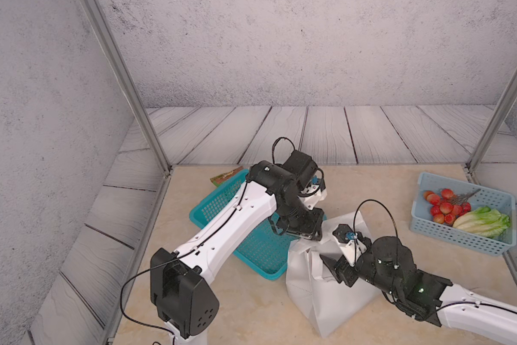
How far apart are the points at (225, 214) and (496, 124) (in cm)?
100.6
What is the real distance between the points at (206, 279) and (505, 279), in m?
0.883
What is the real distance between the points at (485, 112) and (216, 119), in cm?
91.6
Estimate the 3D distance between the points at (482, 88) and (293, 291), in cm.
85.6
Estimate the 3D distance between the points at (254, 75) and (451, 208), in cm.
75.1
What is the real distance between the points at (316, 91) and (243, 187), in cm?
59.4
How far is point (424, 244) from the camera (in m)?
1.017
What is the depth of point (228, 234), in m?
0.503
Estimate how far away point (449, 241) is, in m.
1.000
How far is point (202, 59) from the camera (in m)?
0.960
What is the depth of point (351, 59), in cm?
96.2
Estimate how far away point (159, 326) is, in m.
0.528
